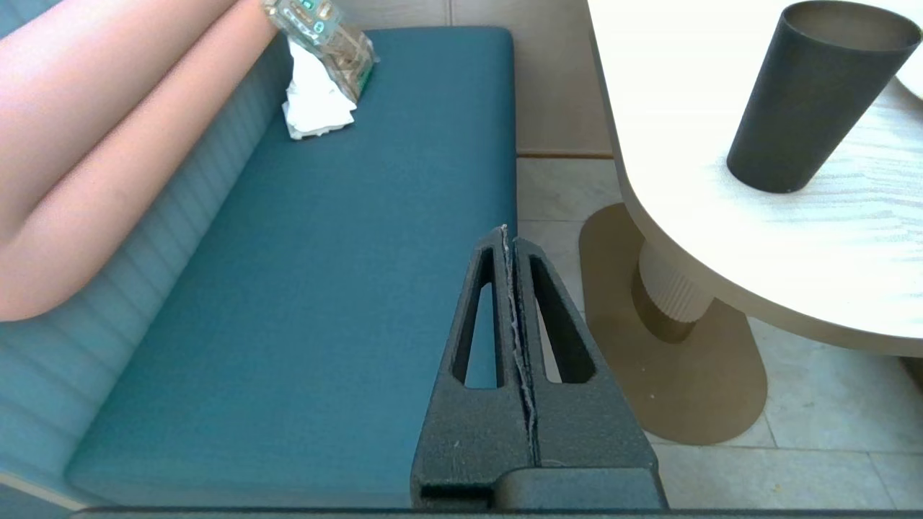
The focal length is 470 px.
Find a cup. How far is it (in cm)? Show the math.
Pixel: (815, 94)
Endpoints: (766, 53), (854, 124)
Size in the image = √((854 - 766)² + (124 - 53)²) = 113 px
Actual size ≈ 7.5 cm
Depth = focal length · actual size / size in the image = 470 · 7.5 / 113 = 31.2 cm
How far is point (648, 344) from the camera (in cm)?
113.8
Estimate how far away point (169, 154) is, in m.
0.648
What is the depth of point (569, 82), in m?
1.457
